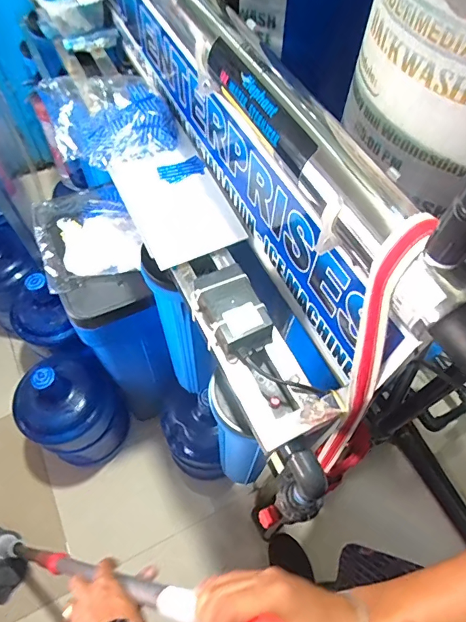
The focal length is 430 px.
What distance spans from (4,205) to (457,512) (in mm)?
1599

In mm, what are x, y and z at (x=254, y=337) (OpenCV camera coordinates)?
(26, 31, 502)

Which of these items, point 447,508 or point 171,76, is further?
point 447,508

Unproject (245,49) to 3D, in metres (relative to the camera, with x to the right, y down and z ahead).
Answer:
(0.012, -0.261, 0.429)

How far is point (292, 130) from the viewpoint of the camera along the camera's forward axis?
0.381 metres

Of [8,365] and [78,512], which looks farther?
[8,365]

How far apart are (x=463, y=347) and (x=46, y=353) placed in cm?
127.5

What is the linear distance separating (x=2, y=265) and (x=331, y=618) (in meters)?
1.336

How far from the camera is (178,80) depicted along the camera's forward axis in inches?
24.59

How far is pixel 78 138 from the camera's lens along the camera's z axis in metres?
0.652

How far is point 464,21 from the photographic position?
300 millimetres

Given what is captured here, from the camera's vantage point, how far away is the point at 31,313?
1.237m

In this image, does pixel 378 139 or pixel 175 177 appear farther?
pixel 175 177

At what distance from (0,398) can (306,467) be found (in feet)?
4.581

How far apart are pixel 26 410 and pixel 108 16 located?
0.928 m

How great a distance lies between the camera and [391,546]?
1.270 m

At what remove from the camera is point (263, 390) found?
52.0cm

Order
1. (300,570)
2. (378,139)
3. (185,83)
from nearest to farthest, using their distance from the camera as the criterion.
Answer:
(378,139), (185,83), (300,570)

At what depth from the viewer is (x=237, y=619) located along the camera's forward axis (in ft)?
1.137

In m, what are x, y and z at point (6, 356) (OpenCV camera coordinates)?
(-0.828, 0.167, 1.572)

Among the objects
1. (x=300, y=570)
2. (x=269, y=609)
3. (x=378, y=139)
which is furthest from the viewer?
(x=300, y=570)

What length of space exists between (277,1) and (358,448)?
0.703 m

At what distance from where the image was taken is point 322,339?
1.683ft
